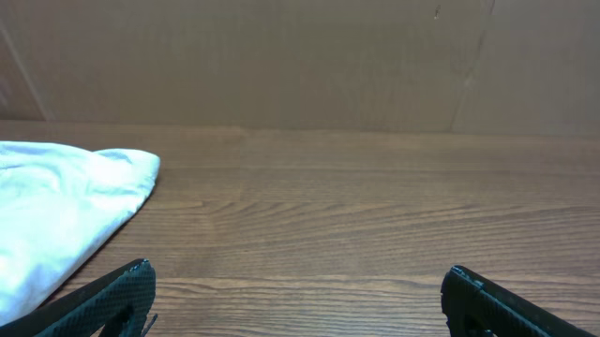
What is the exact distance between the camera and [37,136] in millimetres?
532

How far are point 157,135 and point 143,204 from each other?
0.699 ft

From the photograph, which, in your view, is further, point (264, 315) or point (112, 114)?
point (112, 114)

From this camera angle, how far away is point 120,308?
78 mm

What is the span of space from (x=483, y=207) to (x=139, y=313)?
17.58 inches

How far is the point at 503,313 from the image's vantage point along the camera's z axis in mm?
69

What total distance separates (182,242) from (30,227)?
13.3 cm

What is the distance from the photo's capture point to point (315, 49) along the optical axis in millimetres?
540

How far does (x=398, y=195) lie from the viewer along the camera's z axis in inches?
17.12

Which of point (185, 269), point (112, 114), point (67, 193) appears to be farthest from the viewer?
point (112, 114)

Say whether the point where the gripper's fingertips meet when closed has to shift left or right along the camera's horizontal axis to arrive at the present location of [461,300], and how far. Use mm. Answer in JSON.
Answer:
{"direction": "right", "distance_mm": 46}

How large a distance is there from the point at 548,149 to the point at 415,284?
50.2 cm

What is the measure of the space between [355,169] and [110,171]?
343 millimetres

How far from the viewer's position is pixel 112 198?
0.355 meters

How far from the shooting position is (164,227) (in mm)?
352

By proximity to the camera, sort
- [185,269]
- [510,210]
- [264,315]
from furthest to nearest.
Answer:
[510,210] > [185,269] > [264,315]

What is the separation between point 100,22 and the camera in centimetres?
49.7

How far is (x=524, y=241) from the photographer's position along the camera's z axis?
1.190 ft

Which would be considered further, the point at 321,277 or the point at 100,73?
the point at 100,73

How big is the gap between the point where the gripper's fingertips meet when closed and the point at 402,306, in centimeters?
22.7

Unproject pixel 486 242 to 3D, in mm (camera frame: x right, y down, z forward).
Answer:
(219, 87, 357)

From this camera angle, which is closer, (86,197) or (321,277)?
(321,277)

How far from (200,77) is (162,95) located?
0.271 ft

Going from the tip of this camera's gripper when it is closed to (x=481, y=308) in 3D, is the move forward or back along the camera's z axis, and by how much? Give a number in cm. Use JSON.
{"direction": "back", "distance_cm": 1.9}

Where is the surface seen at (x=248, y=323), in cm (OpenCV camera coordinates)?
(-4.4, 13.1, 25.7)

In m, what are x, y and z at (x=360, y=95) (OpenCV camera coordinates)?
(0.116, -0.143, 0.592)

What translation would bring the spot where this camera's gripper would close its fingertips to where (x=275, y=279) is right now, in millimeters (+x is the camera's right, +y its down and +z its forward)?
(-24, 74, 202)
